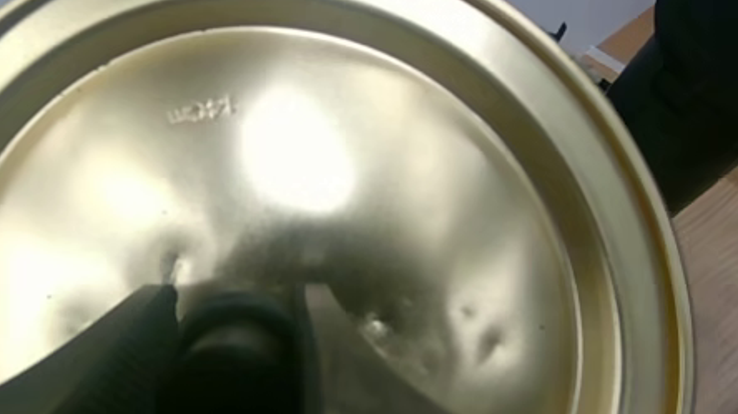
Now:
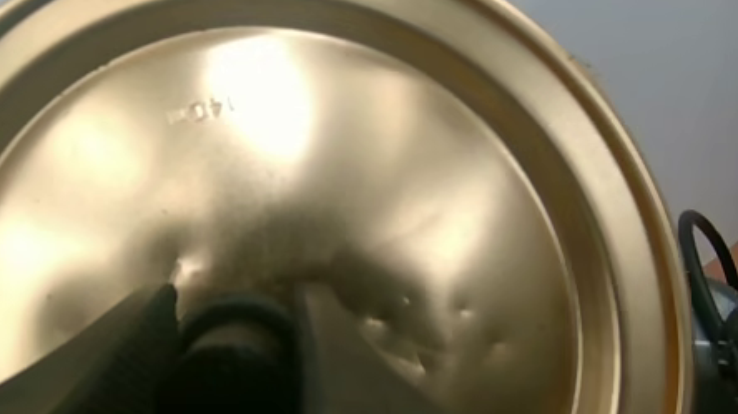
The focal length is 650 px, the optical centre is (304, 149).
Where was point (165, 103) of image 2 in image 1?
moved
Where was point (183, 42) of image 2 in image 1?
moved
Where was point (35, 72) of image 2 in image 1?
moved
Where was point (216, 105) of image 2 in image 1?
moved
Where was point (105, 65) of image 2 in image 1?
moved
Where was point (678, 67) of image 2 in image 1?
out of view
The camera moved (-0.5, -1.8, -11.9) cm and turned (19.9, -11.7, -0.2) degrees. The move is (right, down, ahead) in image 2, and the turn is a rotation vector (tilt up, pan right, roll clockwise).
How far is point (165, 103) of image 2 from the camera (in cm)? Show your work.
Match in image 1: it moved, so can't triangulate
Depth ≈ 13.6 cm
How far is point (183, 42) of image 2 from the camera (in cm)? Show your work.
Match in image 1: it moved, so can't triangulate
Depth ≈ 13.6 cm
